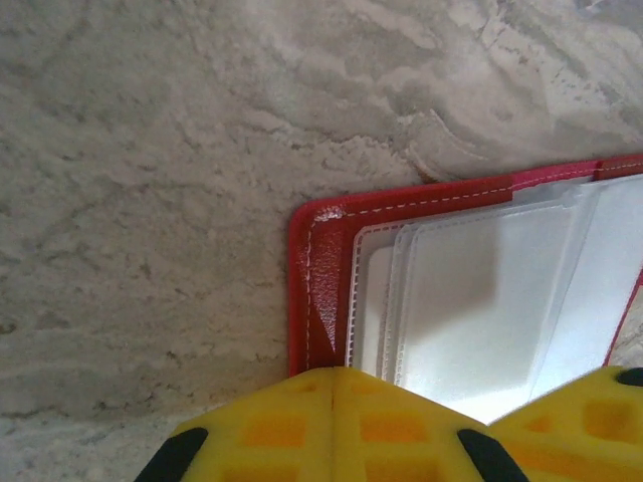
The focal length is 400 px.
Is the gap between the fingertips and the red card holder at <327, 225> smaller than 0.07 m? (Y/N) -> Y.
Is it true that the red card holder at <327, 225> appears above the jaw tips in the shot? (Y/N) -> Y.
